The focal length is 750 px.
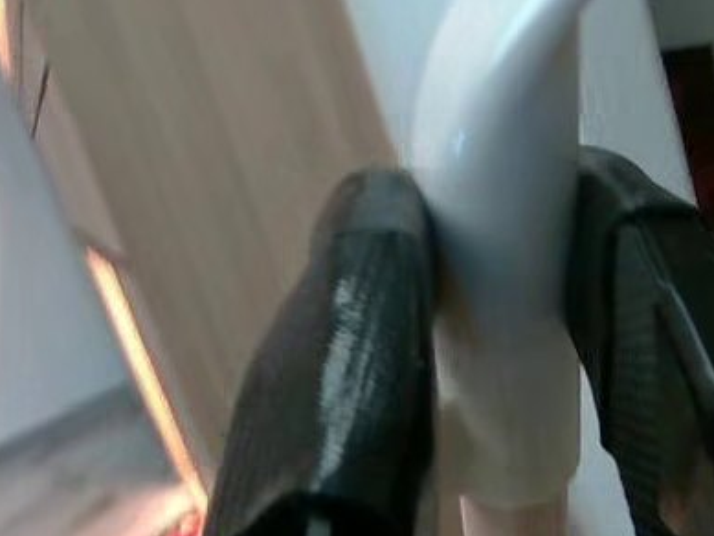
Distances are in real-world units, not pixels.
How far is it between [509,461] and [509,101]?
5.1cm

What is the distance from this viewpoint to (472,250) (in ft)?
0.27

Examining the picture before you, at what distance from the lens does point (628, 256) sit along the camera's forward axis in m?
0.07

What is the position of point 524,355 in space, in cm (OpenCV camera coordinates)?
(2.1, 1.1, 9.3)

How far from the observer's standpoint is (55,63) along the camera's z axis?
3.297 feet

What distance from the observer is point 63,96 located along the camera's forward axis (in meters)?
1.02

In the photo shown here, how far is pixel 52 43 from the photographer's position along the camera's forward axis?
1.00 meters

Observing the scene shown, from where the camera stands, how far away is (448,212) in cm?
8.1

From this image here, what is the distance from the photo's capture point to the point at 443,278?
87 millimetres

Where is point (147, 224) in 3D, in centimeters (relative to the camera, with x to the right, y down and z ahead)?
(-29.2, -6.2, 105.9)

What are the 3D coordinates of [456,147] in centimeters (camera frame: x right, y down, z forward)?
(1.1, -1.3, 8.0)

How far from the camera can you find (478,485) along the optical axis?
10.8 cm

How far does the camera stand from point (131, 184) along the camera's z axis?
3.417 ft
